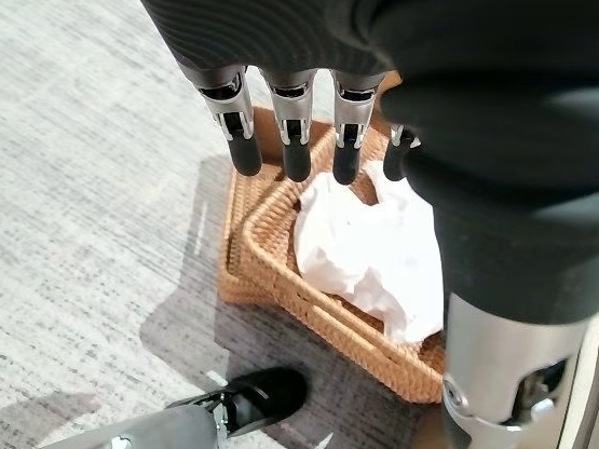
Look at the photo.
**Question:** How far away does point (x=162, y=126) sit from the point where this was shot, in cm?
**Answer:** That's 59.4cm.

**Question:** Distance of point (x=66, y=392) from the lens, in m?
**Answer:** Estimated at 0.413m.

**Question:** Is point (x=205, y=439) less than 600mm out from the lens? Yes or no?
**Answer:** Yes.

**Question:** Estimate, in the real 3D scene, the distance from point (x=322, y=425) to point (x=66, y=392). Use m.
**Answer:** The distance is about 0.328m.

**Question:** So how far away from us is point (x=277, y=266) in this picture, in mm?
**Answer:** Depth: 304mm.

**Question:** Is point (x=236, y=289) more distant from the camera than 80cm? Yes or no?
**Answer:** No.

